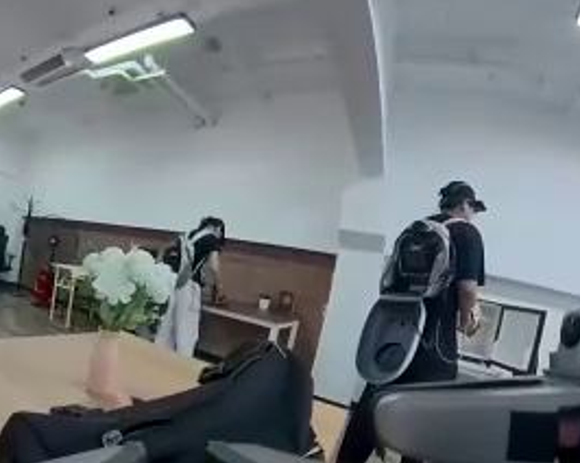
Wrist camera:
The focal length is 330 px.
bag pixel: [149, 426]
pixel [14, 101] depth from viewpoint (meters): 3.82
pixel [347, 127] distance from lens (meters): 3.53
